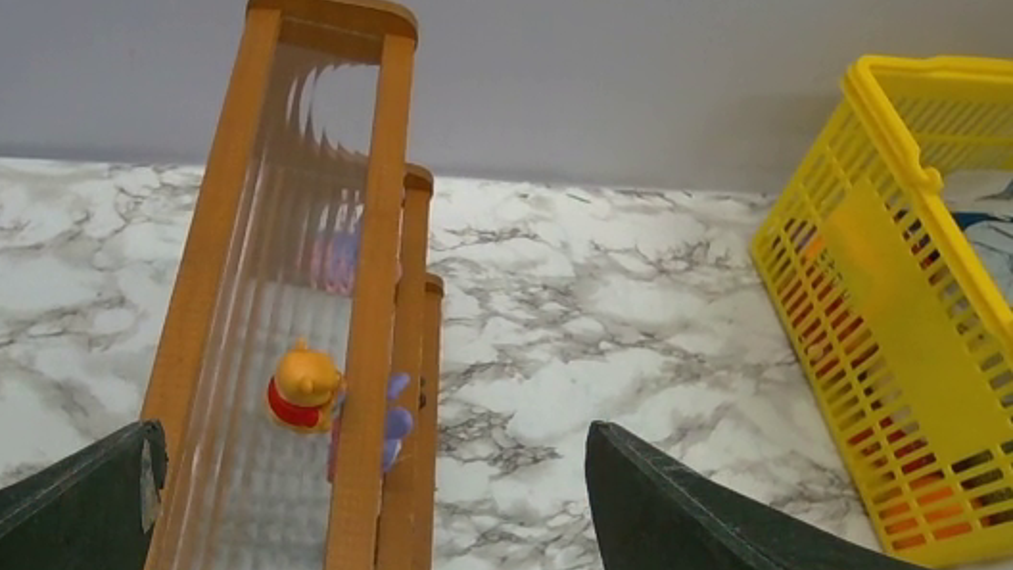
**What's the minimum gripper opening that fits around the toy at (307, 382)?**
About 1.2 in

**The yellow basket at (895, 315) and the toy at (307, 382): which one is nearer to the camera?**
The toy

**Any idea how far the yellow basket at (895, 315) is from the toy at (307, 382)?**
About 23.2 in

